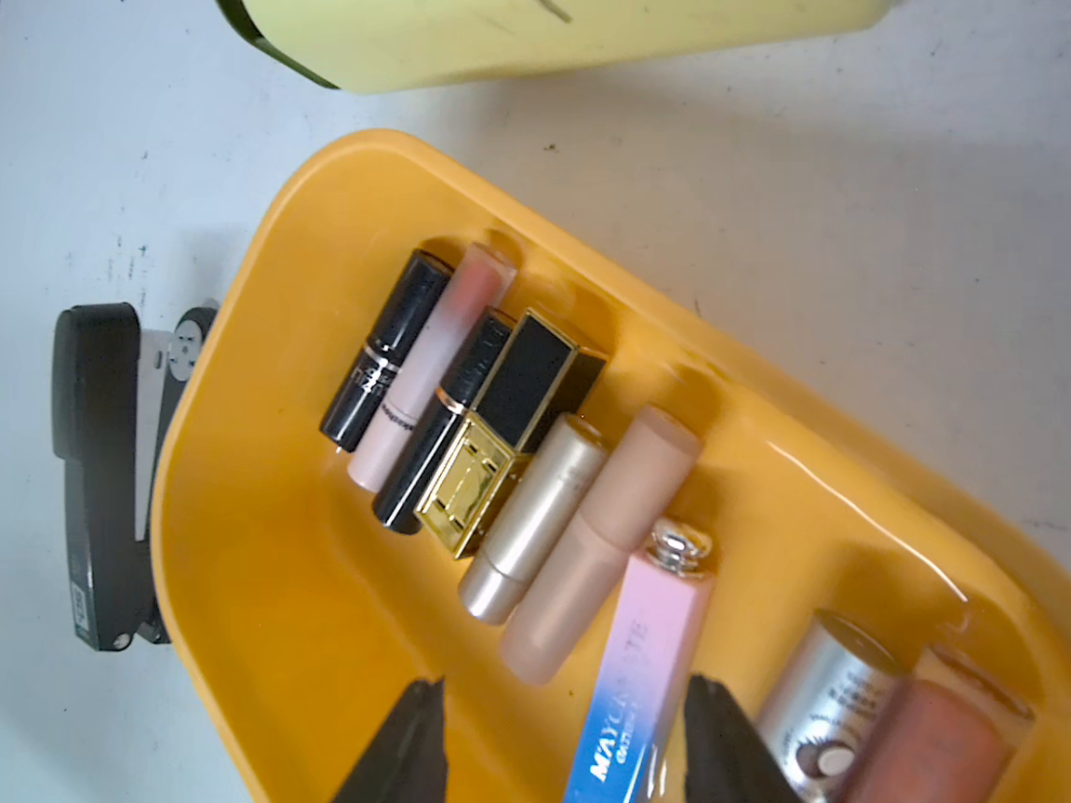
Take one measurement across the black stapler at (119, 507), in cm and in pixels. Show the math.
True span ≈ 14.3 cm
Endpoints: (108, 649), (136, 313)
Span in pixels = √((136 - 108)² + (649 - 313)²) = 337 px
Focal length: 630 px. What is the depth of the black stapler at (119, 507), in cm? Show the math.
Distance = focal length · true span / span in pixels = 630 · 14.3 / 337 = 26.7 cm
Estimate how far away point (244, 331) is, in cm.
21.3
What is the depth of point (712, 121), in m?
0.20
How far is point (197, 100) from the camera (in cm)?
35.0
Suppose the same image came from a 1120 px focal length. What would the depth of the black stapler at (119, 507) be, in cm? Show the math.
Distance = focal length · true span / span in pixels = 1120 · 14.3 / 337 = 47.5 cm
